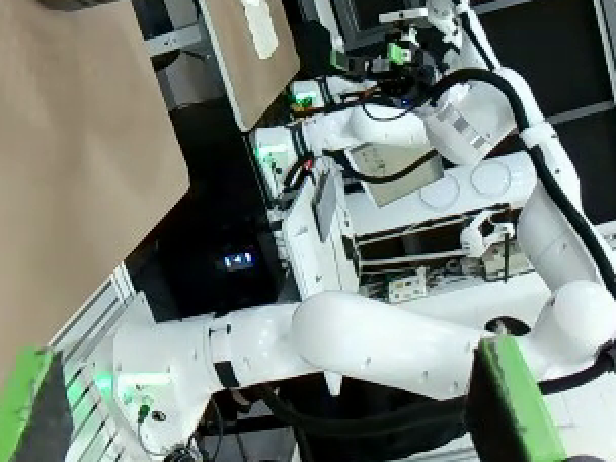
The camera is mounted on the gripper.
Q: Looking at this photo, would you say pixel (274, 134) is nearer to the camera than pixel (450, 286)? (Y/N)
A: Y
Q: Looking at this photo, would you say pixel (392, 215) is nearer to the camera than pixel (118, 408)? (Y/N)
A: N
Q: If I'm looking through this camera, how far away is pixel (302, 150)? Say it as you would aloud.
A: Seven feet
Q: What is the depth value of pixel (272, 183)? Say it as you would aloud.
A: Seven feet
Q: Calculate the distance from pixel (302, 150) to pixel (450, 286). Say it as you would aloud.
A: Nine feet
